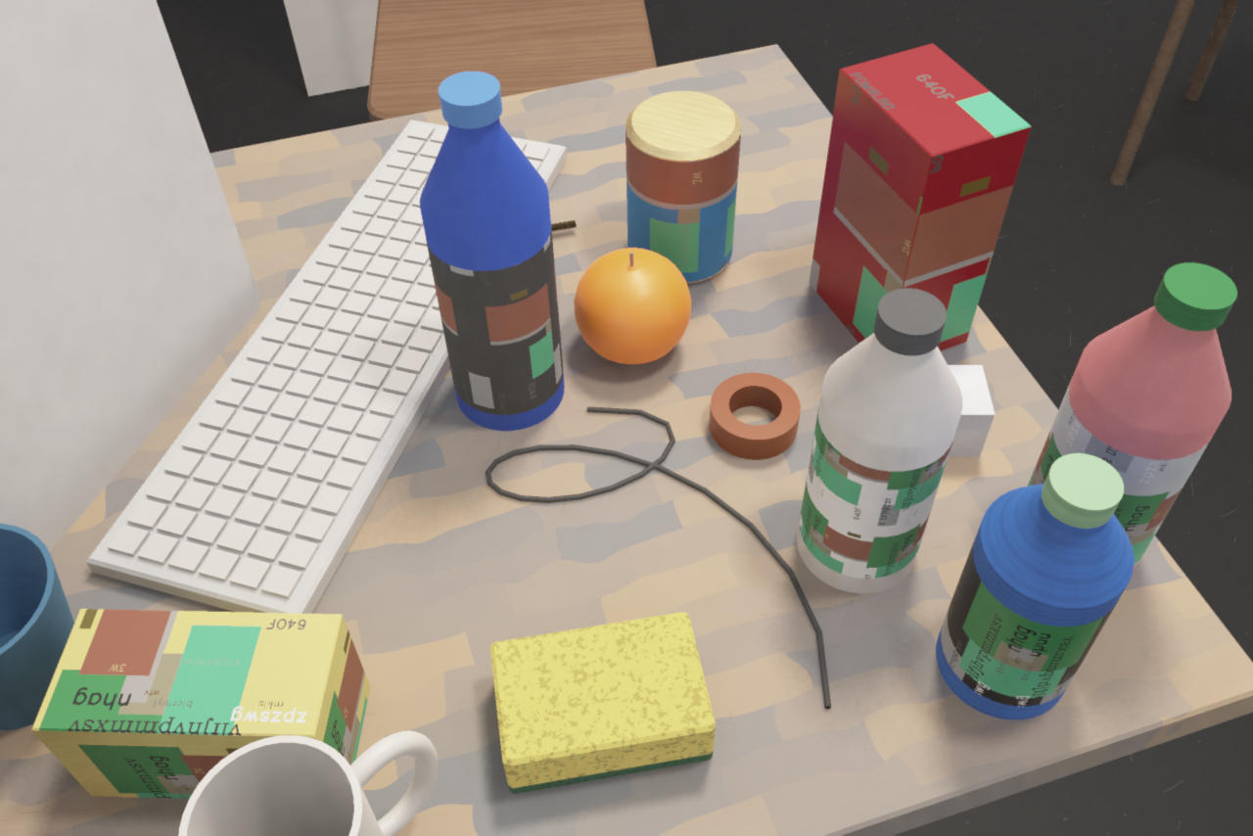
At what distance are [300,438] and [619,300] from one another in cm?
20.7

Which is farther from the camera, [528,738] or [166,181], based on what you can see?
[166,181]

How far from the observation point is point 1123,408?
20.35 inches

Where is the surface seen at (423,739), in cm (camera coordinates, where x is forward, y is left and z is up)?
(48.5, 8.7, -13.8)

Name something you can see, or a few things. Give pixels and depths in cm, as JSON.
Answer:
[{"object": "bottle", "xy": [879, 448], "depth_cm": 52.5}]

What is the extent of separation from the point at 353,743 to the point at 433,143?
1.585 ft

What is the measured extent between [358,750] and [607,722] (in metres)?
0.13

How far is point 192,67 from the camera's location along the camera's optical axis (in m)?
2.59

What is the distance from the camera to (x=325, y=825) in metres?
0.52

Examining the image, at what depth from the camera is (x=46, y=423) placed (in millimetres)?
613

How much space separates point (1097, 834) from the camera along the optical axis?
141.1 cm

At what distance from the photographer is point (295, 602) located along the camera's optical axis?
0.60 meters

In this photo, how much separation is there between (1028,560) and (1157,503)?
0.11m

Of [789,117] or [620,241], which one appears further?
[789,117]

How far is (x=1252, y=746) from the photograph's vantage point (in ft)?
4.87

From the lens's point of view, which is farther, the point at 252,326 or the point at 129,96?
the point at 252,326

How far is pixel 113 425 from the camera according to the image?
2.176 feet

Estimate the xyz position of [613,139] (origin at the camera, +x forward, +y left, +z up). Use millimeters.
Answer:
(893, 10, 220)
